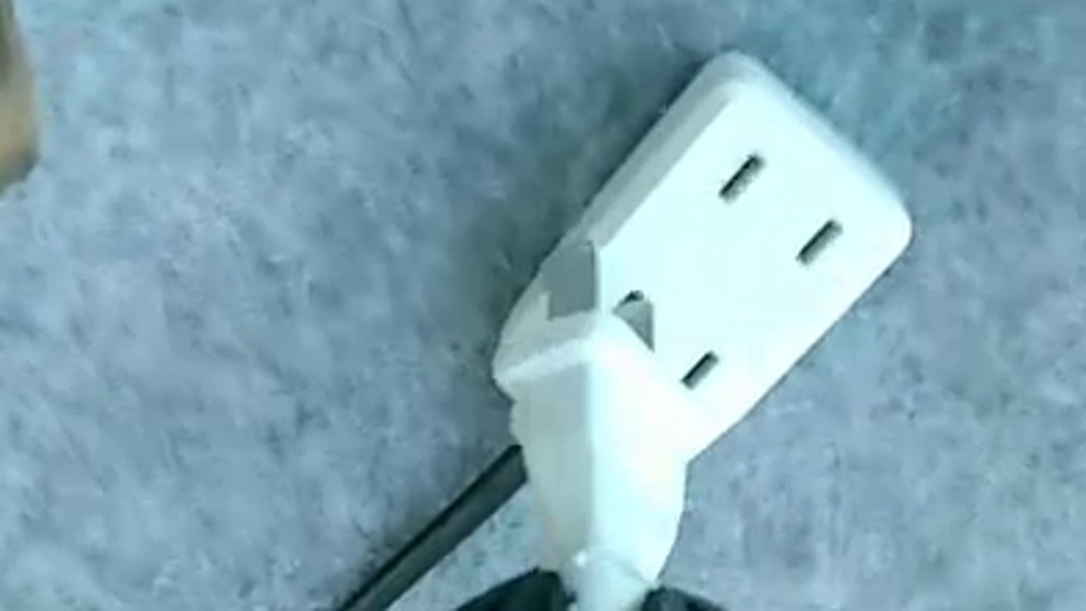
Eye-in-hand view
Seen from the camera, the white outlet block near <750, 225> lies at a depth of 6 inches.
